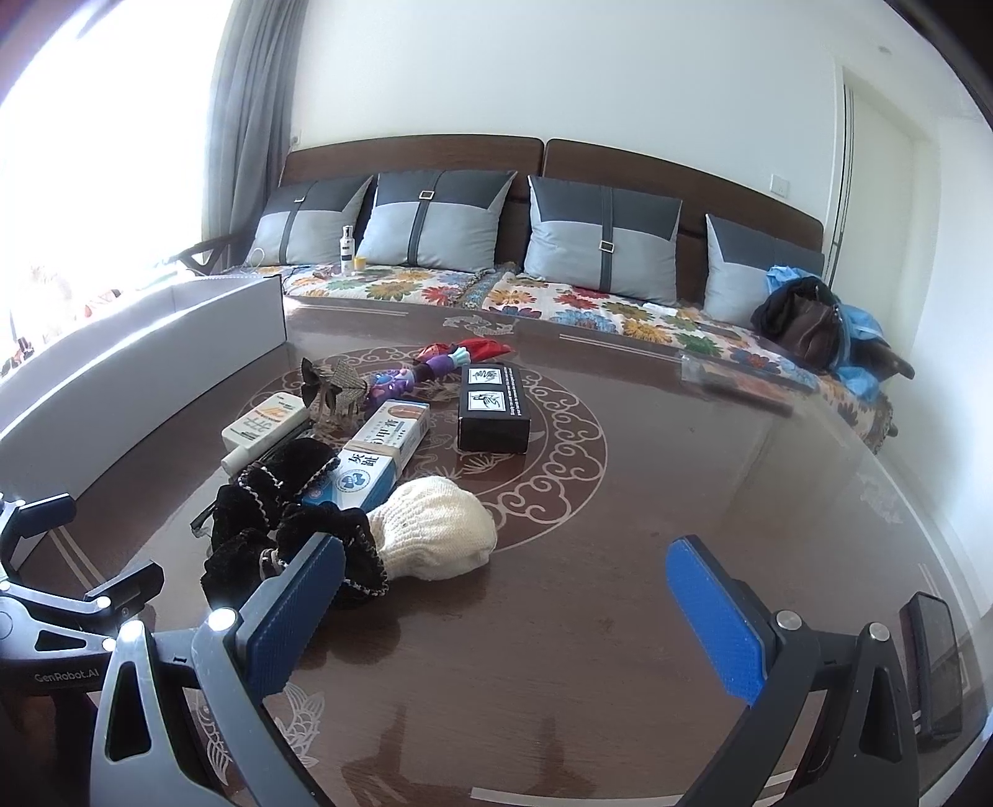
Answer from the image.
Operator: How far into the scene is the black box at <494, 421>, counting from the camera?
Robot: 299mm
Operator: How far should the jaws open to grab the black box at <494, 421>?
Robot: 56mm
